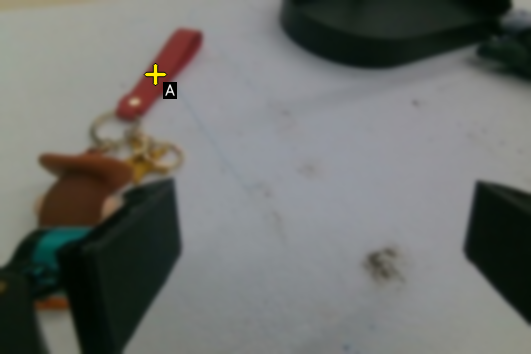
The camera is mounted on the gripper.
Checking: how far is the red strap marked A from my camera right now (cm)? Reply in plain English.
In this image, the depth of the red strap marked A is roughly 23.5 cm.
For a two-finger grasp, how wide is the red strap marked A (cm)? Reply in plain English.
To grasp the red strap marked A, the gripper must open about 1.9 cm.
